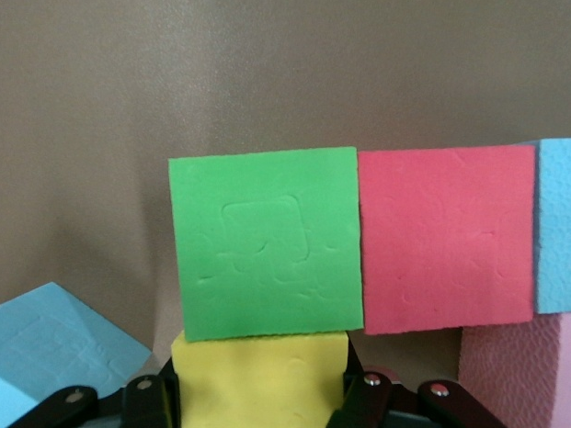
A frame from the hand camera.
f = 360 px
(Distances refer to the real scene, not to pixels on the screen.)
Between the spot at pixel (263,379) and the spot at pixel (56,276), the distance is 4.8 inches.
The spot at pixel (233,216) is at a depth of 4.5 inches.
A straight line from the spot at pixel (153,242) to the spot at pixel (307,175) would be 3.8 inches long.
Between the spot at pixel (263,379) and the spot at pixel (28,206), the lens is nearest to the spot at pixel (263,379).
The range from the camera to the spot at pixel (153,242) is 6.8 inches.
